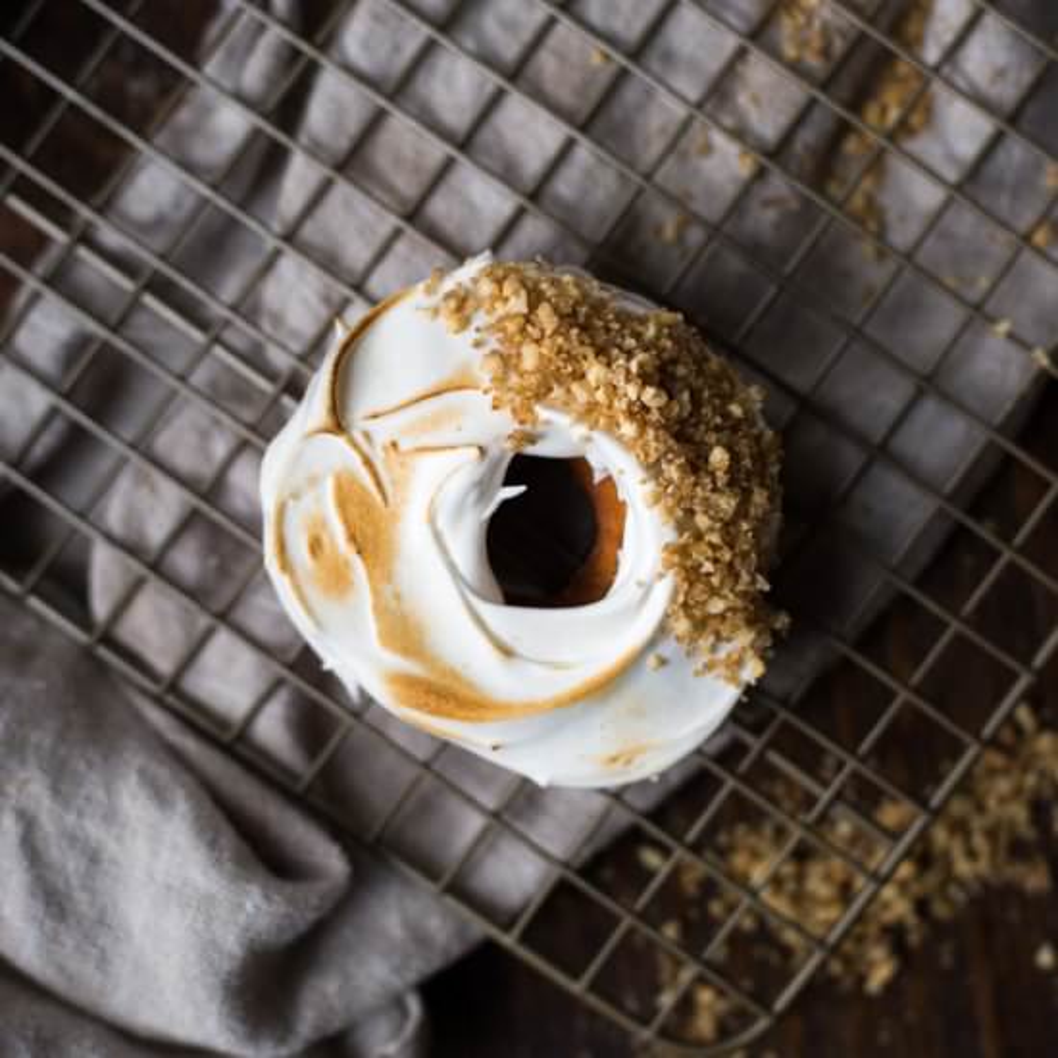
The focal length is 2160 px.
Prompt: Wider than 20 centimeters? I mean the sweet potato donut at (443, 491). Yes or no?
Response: No

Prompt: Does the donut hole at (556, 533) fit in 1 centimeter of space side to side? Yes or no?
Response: No

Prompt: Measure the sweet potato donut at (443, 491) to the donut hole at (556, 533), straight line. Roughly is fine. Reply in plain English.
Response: The sweet potato donut at (443, 491) and the donut hole at (556, 533) are 4 centimeters apart.

